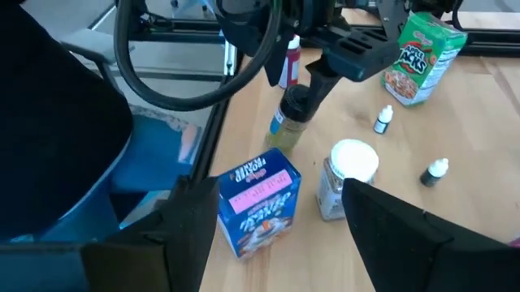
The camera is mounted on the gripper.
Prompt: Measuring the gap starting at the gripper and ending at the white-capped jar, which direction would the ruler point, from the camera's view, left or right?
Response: right

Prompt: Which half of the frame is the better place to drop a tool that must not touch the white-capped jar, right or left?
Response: left

